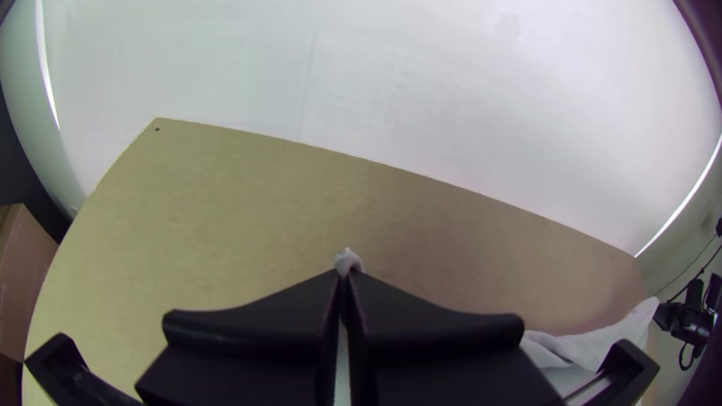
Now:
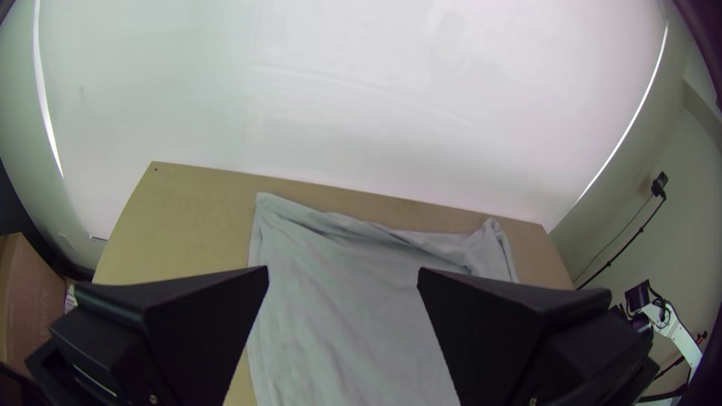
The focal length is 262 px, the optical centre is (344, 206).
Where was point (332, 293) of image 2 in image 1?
hidden
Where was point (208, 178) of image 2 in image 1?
[239, 148]
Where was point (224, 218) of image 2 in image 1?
[258, 228]
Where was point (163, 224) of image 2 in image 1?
[142, 228]
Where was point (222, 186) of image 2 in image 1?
[262, 164]
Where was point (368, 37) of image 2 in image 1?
out of view
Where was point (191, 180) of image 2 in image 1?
[207, 150]
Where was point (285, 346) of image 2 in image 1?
out of view
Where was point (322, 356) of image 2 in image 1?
out of view
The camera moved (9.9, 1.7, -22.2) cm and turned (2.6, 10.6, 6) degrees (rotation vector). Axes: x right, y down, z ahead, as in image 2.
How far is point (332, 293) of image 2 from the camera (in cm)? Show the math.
In image 1: hidden, so can't triangulate
Depth ≈ 38.7 cm
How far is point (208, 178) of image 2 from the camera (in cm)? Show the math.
In image 1: (239, 148)
Lens distortion: too large to triangulate
Depth ≈ 46.9 cm
